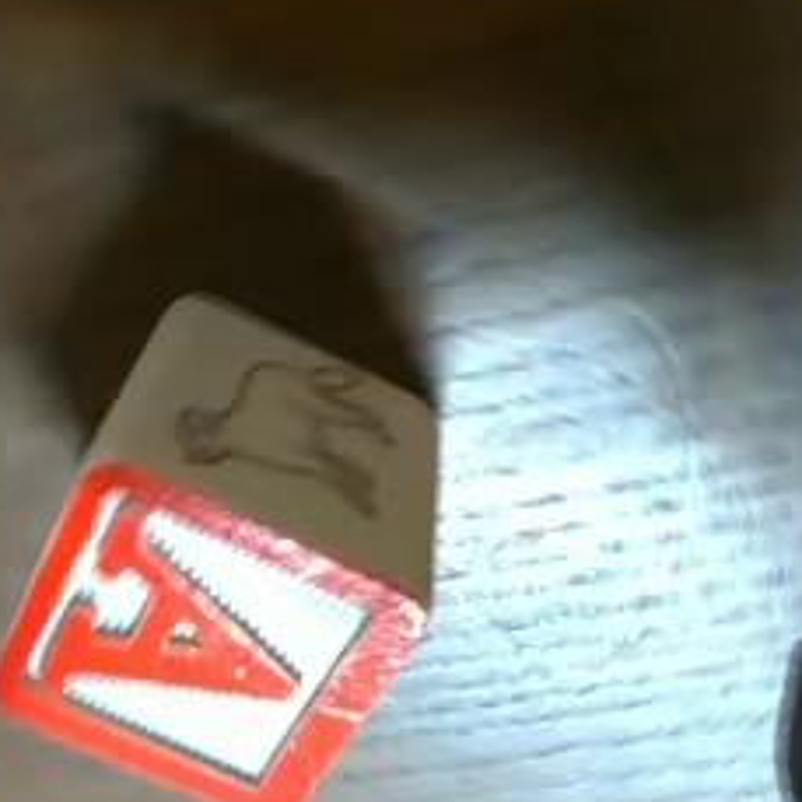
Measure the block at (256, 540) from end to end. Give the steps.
Physical span ≈ 4.1 cm
Edge pixels: (148, 777), (339, 360)
Span in the image = √((339 - 148)² + (777 - 360)²) = 459 px
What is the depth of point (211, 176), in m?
0.105
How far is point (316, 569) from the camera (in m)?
0.088
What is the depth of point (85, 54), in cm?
10.1
